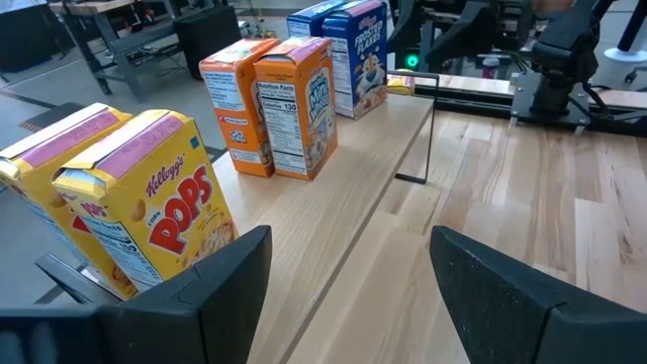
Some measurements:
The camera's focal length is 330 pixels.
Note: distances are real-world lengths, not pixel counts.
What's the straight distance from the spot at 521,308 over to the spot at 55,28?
About 518.5 cm

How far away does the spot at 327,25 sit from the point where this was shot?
About 35.4 cm

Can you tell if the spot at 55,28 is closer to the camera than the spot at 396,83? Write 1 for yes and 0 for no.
0

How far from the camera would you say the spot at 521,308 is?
About 6.4 cm

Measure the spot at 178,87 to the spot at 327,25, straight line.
About 340.5 cm

